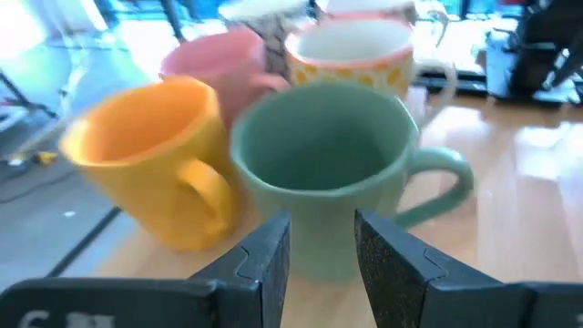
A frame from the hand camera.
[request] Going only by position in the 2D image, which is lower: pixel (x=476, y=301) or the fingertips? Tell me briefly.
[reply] In the 2D image, pixel (x=476, y=301) appears lower than the fingertips.
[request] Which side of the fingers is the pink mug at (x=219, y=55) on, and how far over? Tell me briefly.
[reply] About 74 millimeters to the left.
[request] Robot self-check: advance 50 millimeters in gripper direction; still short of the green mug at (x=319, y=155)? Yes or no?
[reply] Yes
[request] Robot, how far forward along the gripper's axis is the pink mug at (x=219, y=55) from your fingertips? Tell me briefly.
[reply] 172 millimeters forward.
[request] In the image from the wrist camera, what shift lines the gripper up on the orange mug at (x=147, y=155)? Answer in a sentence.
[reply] Shift it 82 millimeters to the left and 12 millimeters up.
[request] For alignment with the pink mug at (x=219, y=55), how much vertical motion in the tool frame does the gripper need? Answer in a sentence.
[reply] Shift 60 millimeters up to line up.
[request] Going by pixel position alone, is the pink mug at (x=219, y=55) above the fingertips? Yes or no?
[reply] Yes.
